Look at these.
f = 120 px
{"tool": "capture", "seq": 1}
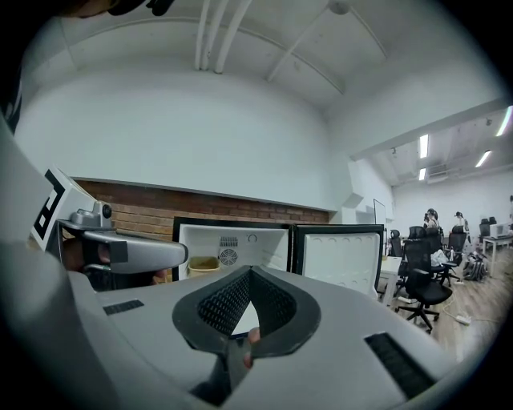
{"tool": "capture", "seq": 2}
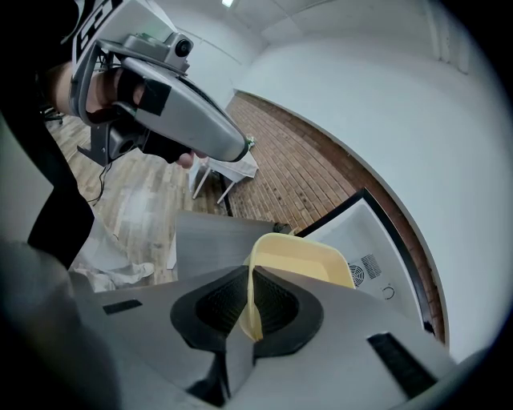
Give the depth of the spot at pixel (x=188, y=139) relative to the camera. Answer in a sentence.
That's 66 millimetres.
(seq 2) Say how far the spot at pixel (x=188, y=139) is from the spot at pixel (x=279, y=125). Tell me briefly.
About 1481 millimetres.
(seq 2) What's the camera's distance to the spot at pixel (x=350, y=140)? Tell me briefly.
585 millimetres, roughly.
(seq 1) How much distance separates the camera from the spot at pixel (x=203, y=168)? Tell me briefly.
Somewhere near 779 millimetres.
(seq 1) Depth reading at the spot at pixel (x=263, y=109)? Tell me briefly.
1088 millimetres.
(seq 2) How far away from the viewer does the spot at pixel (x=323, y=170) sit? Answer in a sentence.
The depth is 831 millimetres.
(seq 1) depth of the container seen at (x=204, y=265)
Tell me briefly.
Looks like 507 millimetres.
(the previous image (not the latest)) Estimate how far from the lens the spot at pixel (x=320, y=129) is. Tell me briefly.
1489 millimetres or so.
